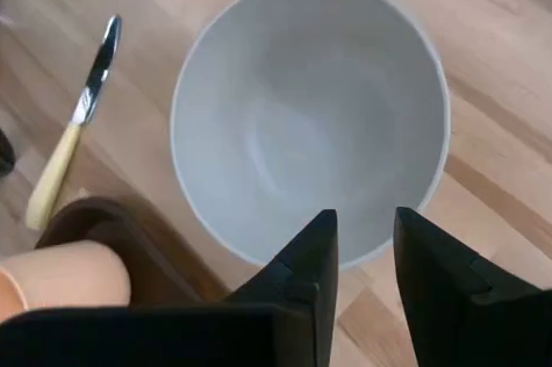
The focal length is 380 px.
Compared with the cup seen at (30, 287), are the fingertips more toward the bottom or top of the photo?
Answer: Top.
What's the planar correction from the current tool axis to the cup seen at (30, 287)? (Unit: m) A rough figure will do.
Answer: Left 0.21 m, down 0.11 m.
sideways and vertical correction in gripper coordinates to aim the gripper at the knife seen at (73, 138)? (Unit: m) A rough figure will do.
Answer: Left 0.25 m, down 0.05 m.
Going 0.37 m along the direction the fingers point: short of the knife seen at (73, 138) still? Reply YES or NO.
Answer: NO.
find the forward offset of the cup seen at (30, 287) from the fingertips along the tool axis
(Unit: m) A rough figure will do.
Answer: 0.11 m.
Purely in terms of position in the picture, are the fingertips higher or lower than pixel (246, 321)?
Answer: Higher.
